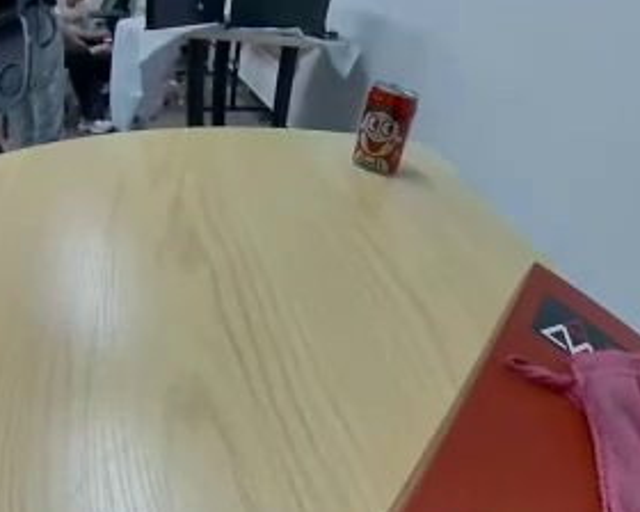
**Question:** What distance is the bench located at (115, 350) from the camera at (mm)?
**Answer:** roughly 163 mm

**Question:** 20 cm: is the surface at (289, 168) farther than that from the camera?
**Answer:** yep

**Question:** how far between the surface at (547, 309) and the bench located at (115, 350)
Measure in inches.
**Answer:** roughly 9.9 in

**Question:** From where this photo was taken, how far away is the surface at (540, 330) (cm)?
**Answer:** roughly 17.3 cm

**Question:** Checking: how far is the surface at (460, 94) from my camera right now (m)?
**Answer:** roughly 1.098 m

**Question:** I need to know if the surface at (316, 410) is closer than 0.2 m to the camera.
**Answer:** yep

